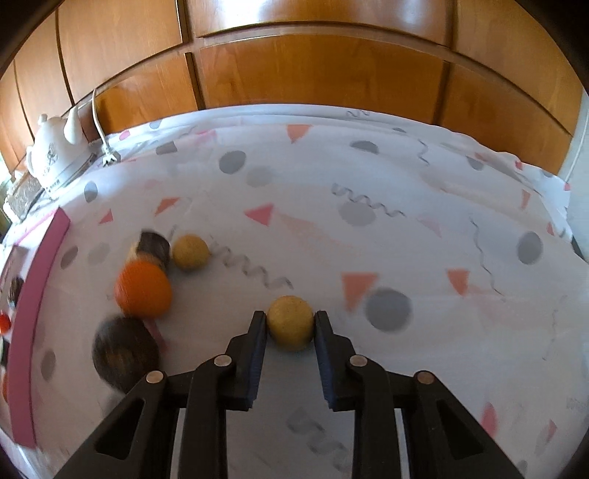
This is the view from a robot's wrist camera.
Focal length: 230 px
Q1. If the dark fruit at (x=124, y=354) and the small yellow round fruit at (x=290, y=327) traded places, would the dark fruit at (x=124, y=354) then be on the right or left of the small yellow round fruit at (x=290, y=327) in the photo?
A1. right

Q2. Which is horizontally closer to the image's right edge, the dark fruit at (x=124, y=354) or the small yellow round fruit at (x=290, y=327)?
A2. the small yellow round fruit

